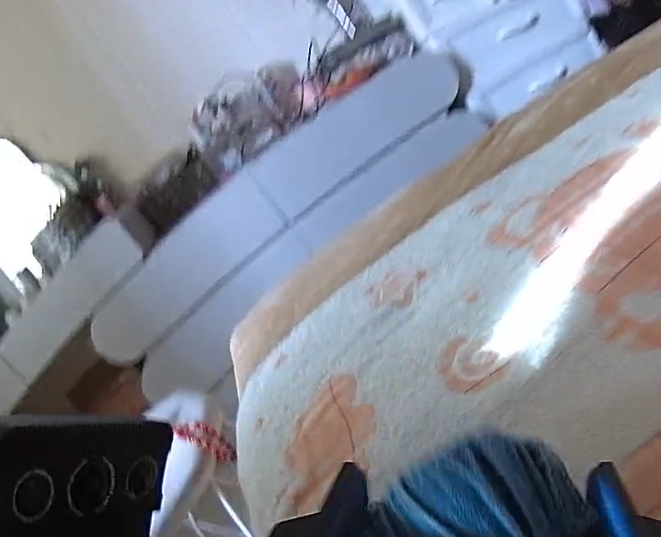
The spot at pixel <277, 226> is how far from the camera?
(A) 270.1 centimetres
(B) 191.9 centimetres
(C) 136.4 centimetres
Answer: C
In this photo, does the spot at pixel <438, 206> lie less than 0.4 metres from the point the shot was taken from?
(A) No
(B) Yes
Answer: A
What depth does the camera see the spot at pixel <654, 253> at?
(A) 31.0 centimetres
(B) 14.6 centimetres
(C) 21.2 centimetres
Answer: A
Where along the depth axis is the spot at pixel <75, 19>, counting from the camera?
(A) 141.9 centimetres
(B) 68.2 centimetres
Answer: A
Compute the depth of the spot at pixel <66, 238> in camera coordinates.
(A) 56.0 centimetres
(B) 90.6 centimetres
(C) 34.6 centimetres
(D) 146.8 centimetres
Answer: D
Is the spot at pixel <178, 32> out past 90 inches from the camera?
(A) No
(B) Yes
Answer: A
